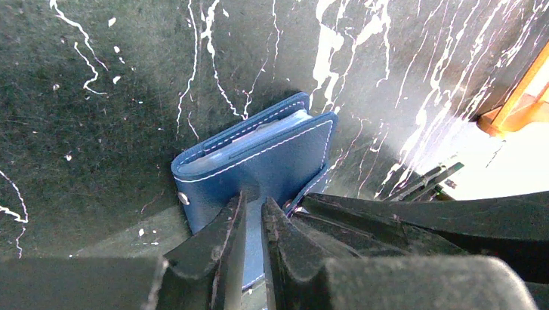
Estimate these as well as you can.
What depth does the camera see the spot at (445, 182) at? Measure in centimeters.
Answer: 45.2
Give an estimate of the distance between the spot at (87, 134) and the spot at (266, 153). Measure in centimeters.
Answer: 6.8
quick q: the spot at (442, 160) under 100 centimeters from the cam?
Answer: yes
